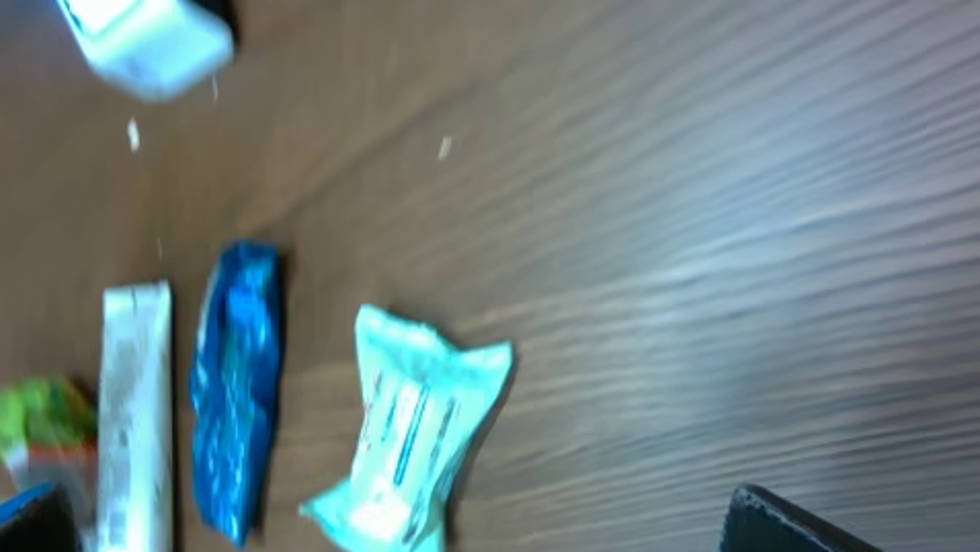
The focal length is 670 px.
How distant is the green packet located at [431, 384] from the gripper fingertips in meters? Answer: 0.249m
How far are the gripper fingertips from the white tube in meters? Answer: 0.410m
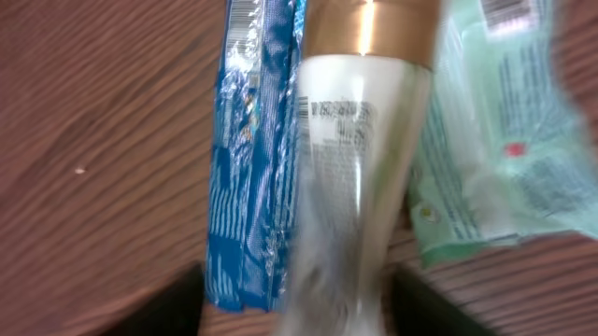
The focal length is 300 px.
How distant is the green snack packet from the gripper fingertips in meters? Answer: 0.090m
